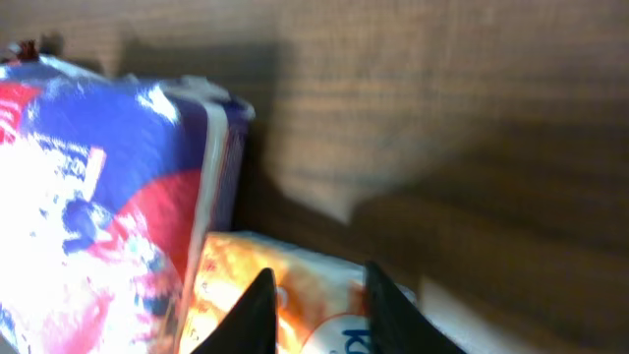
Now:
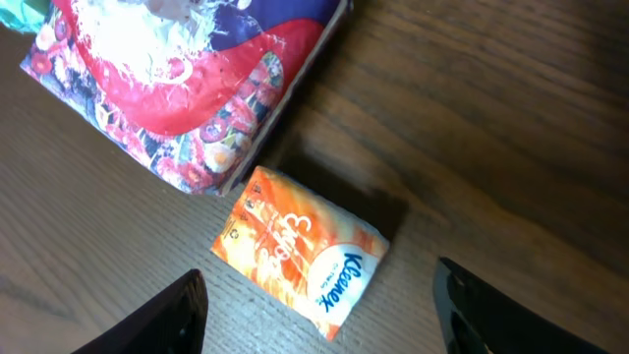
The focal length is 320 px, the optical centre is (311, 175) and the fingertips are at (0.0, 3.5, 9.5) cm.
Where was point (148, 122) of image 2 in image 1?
[53, 352]
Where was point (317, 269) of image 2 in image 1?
out of view
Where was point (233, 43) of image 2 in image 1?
[89, 241]
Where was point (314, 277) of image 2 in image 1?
out of view
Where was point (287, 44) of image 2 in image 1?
[148, 217]
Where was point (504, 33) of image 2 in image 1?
[453, 61]
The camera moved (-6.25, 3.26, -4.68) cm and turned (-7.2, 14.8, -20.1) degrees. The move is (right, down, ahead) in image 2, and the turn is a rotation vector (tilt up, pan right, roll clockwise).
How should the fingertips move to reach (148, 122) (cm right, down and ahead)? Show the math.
In image 1: (53, 352)
Lens distortion: small
Without the rotation = (53, 352) rotated by (7.2, -14.8, 20.1) degrees = (-161, 211)
Shift in x = -161 - 148 = -309 px
Pixels from centre = -161 - 311 = -472 px
Depth = (focal length * move right - pixels from centre * move ahead) / shift = (320 * (-6.25) - (-472) * (-4.68)) / (-309) = (-2000 - 2208.96) / (-309) = -4208.96 / (-309) = 13.6 cm
Right of the camera = (x - centre x) * depth / focal length = (148 - 311) * 13.6 / 320 = -6.9 cm
Down from the camera = (y - centre y) * depth / focal length = (122 - 175) * 13.6 / 320 = -2.3 cm
From the fingertips = (right, down, depth) - fingertips = (-6.9, -2.3, 13.6) - (0.0, 3.5, 9.5) = (-6.9, -5.8, 4.1) cm
Between the fingers? no
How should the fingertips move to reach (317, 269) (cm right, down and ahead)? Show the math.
In image 1: out of view, so can't triangulate
Depth ≈ 12.5 cm
Right of the camera = (x - centre x) * depth / focal length = (317 - 311) * 12.5 / 320 = 0.2 cm
Down from the camera = (y - centre y) * depth / focal length = (269 - 175) * 12.5 / 320 = 3.7 cm
From the fingertips = (right, down, depth) - fingertips = (0.2, 3.7, 12.5) - (0.0, 3.5, 9.5) = (0.2, 0.2, 3.0) cm
Between the fingers? no
